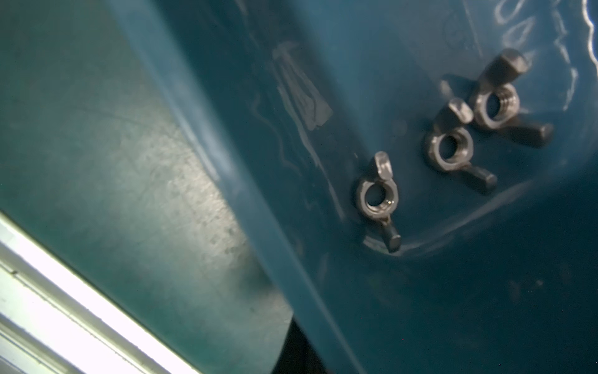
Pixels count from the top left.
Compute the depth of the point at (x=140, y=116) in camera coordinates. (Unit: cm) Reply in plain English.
Roughly 9.3 centimetres from the viewpoint.

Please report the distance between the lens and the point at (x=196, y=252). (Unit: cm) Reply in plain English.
10.4 centimetres or so.

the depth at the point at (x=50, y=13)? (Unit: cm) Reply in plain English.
It's 8.4 centimetres away.

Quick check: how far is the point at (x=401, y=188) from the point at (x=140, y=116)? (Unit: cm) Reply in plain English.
approx 12.4 centimetres

